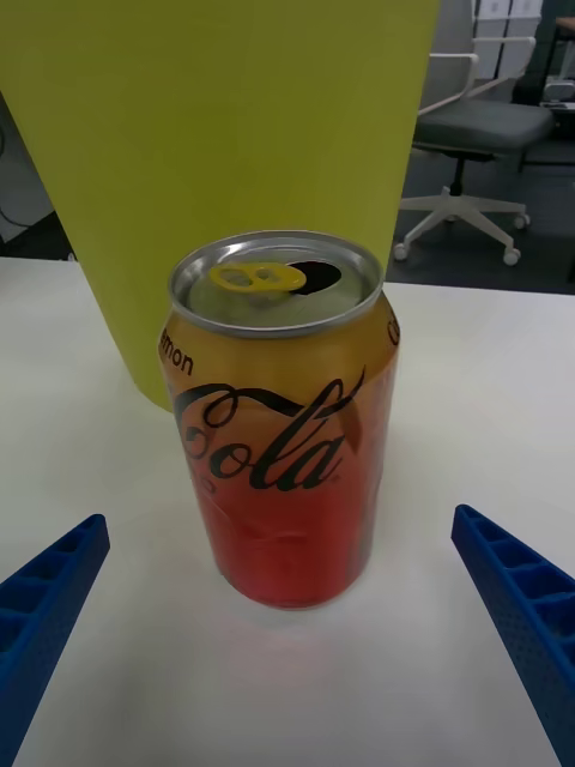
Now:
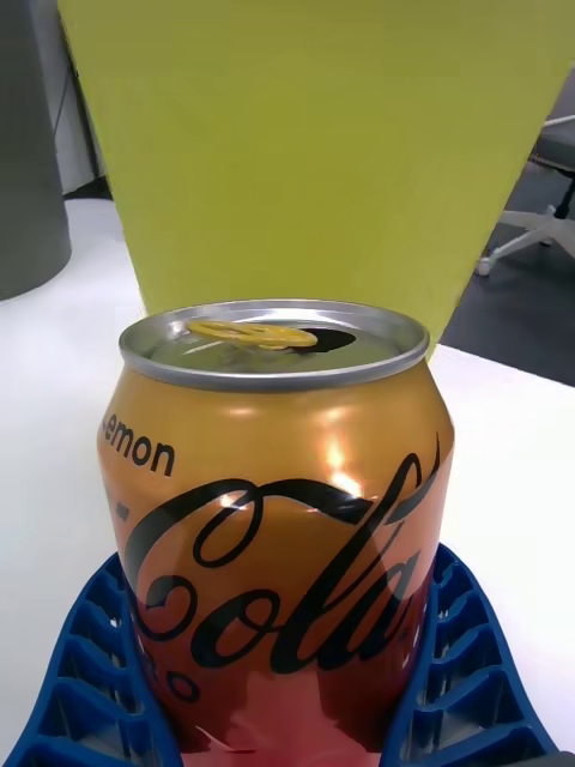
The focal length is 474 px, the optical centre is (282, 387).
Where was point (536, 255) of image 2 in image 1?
[443, 234]
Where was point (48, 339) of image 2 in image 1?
out of view
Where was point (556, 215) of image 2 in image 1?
[451, 193]
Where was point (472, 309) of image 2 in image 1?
hidden
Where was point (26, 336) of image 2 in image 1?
out of view
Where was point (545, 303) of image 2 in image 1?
[462, 274]
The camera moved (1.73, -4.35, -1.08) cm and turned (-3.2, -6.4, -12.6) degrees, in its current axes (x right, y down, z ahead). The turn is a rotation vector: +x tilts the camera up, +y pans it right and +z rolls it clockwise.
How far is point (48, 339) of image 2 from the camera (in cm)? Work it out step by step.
Match in image 1: out of view, so can't triangulate
Depth by eye ≈ 34.0 cm
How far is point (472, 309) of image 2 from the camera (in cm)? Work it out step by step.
Match in image 1: hidden, so can't triangulate
Depth by eye ≈ 159.1 cm
